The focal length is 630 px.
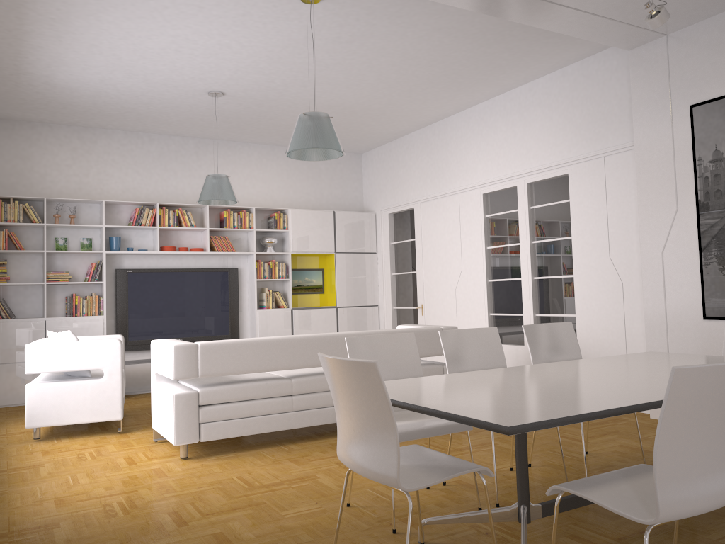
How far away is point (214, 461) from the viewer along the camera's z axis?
4.54 meters

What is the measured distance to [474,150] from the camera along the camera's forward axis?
7.89 meters

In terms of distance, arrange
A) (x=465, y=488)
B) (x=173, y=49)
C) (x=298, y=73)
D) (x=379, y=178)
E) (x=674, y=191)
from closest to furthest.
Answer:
1. (x=465, y=488)
2. (x=674, y=191)
3. (x=173, y=49)
4. (x=298, y=73)
5. (x=379, y=178)

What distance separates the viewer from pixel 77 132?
27.0ft

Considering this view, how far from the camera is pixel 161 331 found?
843 centimetres

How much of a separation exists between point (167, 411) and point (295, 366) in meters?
1.02

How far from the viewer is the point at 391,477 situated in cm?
228

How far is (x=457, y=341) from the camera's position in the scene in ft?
13.0

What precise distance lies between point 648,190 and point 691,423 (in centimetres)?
415

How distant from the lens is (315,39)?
5705 mm

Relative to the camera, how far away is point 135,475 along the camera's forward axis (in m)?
4.23

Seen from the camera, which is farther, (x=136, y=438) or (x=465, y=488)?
(x=136, y=438)

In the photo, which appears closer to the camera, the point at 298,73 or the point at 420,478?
the point at 420,478

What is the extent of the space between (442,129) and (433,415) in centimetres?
656

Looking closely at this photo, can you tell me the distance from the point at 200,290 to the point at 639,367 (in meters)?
6.52

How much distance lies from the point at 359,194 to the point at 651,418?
5.96m

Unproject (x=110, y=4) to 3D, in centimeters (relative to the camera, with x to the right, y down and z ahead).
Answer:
(-197, -199, 492)

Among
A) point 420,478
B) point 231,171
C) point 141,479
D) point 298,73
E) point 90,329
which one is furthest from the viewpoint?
point 231,171

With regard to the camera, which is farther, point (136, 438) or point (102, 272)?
point (102, 272)

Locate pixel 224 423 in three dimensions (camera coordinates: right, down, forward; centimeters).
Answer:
(-103, 124, 471)

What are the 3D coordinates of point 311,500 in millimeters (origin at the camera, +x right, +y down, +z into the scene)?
(-294, 1384, 3597)

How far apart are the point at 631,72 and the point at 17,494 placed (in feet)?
19.3

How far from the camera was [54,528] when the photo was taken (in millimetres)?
3269
